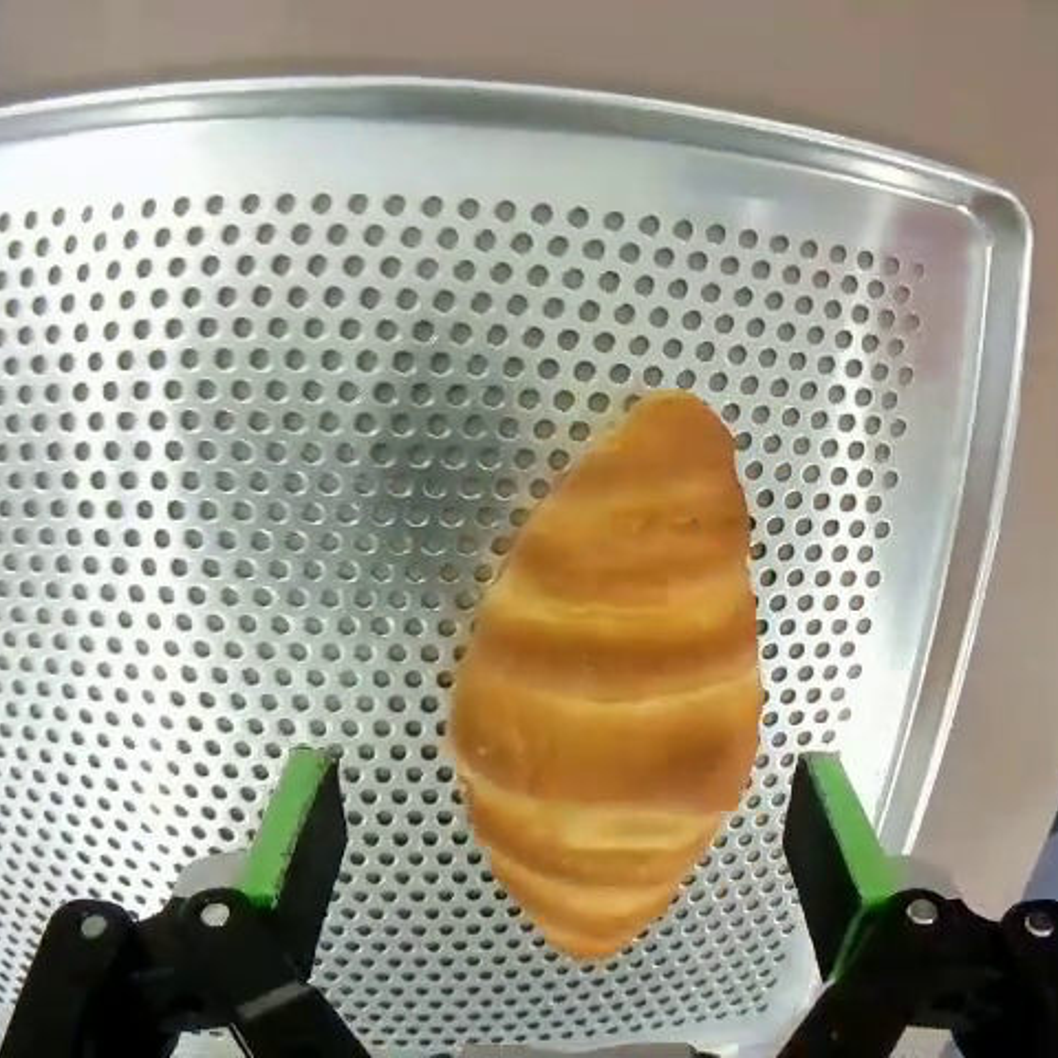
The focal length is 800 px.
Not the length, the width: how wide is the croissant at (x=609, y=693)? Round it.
6 cm
